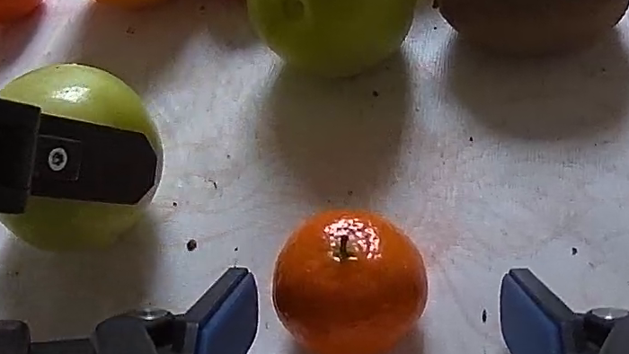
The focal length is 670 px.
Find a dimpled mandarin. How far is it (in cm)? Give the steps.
Pixel: (349, 284)
Opposite edges: (271, 286), (428, 286)
Apparent size = 428 − 271 = 157 px
Real size ≈ 3.2 cm
Distance = focal length × real size / apparent size = 670 × 3.2 / 157 = 13.7 cm
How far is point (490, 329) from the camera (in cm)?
16.4
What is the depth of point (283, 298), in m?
0.134
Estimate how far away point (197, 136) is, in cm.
21.3
